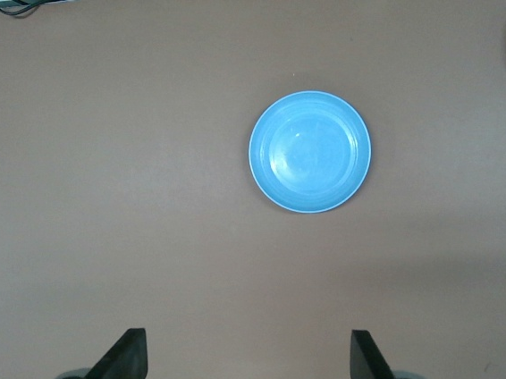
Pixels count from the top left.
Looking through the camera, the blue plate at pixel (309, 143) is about 590 mm away.
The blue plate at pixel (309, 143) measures 199 mm across.
